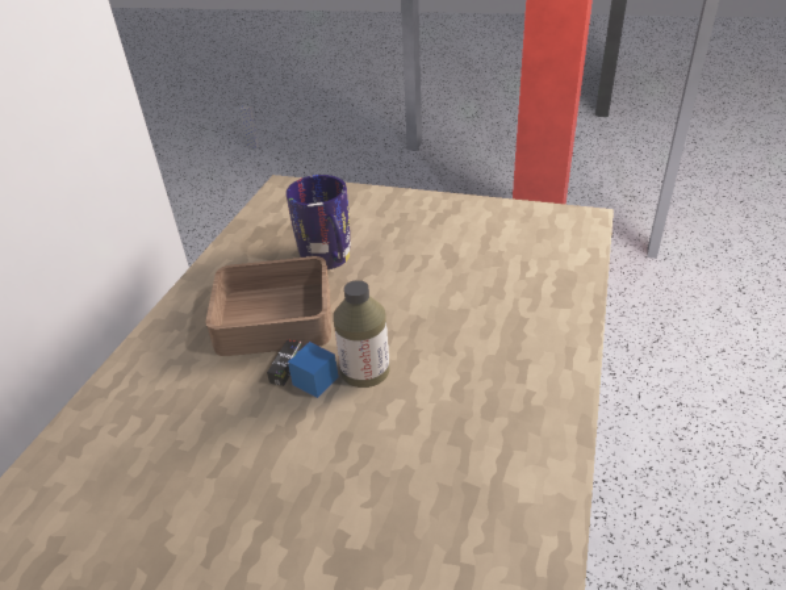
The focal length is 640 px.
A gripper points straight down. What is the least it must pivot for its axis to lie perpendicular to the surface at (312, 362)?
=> ~0 degrees
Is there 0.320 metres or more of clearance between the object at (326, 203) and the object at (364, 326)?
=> No
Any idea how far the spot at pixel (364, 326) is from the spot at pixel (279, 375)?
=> ~0.141 metres
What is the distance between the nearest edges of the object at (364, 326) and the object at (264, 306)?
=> ~0.044 metres
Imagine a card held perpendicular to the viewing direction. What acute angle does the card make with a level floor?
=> ~51 degrees
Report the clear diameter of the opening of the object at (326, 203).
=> ~0.084 metres
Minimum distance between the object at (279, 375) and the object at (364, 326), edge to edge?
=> ~0.060 metres
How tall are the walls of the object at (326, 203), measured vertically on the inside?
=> ~0.122 metres
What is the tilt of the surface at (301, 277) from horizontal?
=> ~89 degrees
